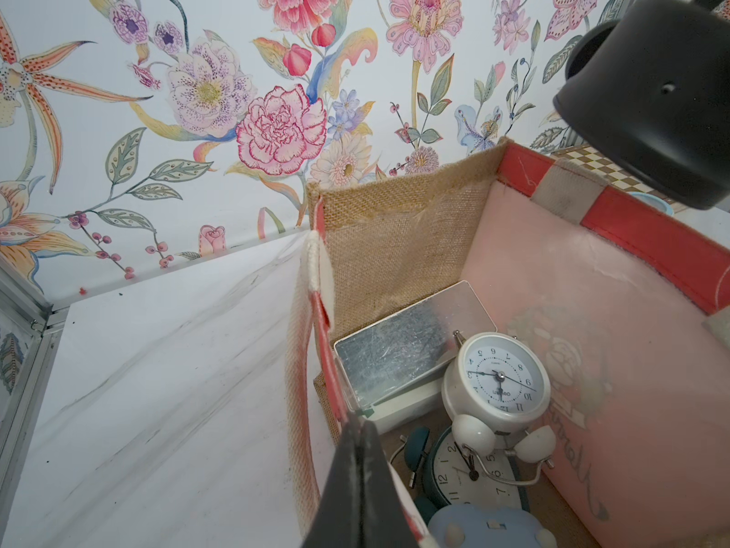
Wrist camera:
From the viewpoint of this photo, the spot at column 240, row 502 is 29.0 centimeters away.
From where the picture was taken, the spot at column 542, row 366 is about 24.8 centimeters away.
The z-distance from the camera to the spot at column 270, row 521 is 28.0 centimeters.
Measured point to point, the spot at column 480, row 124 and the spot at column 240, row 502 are 73.3 centimeters apart.
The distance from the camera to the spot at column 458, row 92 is 60.4 centimeters.
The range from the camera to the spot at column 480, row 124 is 66.9 centimeters.
